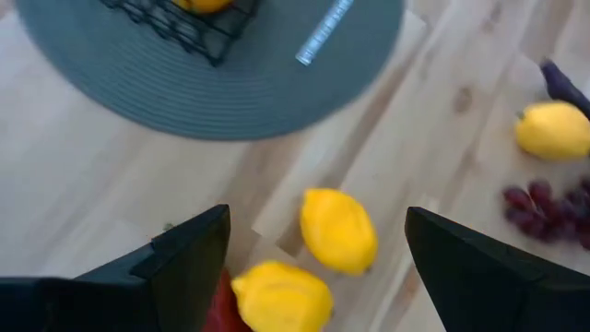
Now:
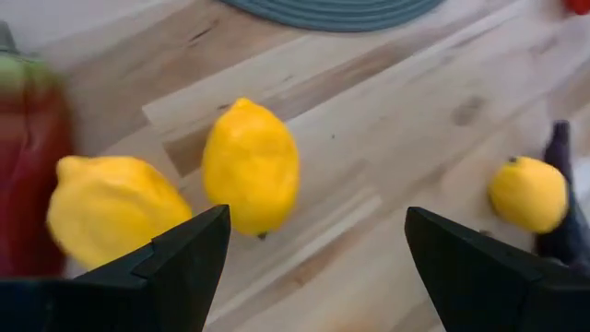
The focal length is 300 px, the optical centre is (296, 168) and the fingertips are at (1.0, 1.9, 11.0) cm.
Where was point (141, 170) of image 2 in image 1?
[276, 267]
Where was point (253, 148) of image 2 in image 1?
[333, 217]
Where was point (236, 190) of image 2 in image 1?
[338, 248]
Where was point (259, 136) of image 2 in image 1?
[332, 208]
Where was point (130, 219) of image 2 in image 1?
[289, 297]
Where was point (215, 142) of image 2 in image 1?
[308, 227]
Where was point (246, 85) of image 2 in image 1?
[302, 178]
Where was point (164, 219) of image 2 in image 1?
[306, 287]
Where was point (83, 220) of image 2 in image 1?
[265, 310]
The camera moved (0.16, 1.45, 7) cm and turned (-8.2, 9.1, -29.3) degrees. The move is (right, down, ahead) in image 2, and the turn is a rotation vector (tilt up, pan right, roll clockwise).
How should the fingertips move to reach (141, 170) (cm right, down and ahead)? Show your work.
In image 1: (276, 267)
Lens distortion: small
With the camera's turn undone = (276, 267) rotated by (8.2, -9.1, 29.3) degrees = (195, 191)
Shift in x = 195 − 141 = 54 px
Pixels from centre = 195 − 296 = -101 px
Depth = (focal length × move right − pixels from centre × move ahead) / shift = (300 × 0.16 − (-101) × 7) / 54 = (48 − (-707)) / 54 = 755 / 54 = 14.0 cm
Right of the camera = (x − centre x) × depth / focal length = (141 − 296) × 14.0 / 300 = -7.2 cm
Down from the camera = (y − centre y) × depth / focal length = (170 − 168) × 14.0 / 300 = 0.1 cm
Offset = (right, down, depth) − fingertips = (-7.2, 0.1, 14.0) − (1.0, 1.9, 11.0) = (-8.2, -1.8, 3.0) cm
Is that point where the fingertips would close? no
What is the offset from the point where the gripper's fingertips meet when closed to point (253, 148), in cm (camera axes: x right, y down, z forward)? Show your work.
In image 1: (333, 217)
Lens distortion: small
With the camera's turn undone = (333, 217) rotated by (8.2, -9.1, 29.3) degrees = (269, 175)
Shift in y = 175 − 148 = 27 px
Pixels from centre = 175 − 168 = 7 px
Depth = (focal length × move down − pixels from centre × move ahead) / shift = (300 × 1.45 − 7 × 7) / 27 = (435 − 49) / 27 = 386 / 27 = 14.3 cm
Right of the camera = (x − centre x) × depth / focal length = (253 − 296) × 14.3 / 300 = -2.0 cm
Down from the camera = (y − centre y) × depth / focal length = (148 − 168) × 14.3 / 300 = -1.0 cm
Offset = (right, down, depth) − fingertips = (-2.0, -1.0, 14.3) − (1.0, 1.9, 11.0) = (-3.0, -2.9, 3.3) cm
Is that point where the fingertips would close? no
